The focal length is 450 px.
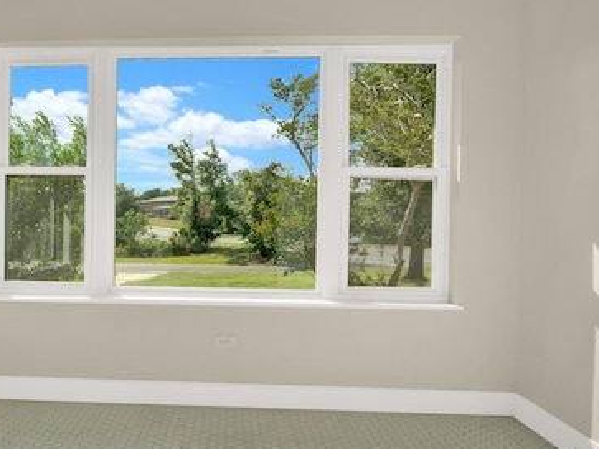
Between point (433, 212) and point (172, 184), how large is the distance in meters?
1.80

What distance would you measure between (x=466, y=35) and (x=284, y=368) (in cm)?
243

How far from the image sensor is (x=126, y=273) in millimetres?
2999

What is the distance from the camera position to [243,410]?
289cm

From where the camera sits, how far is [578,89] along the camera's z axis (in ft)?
8.76

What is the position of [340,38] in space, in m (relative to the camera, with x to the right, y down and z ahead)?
(0.24, -1.22, 3.02)

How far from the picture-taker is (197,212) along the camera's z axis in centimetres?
307

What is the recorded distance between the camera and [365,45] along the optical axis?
313 centimetres

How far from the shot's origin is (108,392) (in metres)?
2.80

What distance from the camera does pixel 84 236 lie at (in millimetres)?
2923

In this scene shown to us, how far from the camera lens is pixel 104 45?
284cm

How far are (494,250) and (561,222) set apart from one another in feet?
1.43

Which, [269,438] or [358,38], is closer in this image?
[269,438]

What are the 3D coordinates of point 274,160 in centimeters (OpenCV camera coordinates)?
(-19, -44, 312)

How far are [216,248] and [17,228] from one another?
56.2 inches

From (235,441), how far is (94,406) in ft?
3.26

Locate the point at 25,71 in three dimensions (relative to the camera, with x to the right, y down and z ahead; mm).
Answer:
(-1945, -1087, 2866)

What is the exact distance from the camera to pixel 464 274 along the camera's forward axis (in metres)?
3.12

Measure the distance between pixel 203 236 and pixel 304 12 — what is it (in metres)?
1.63

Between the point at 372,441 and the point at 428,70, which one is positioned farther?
the point at 428,70
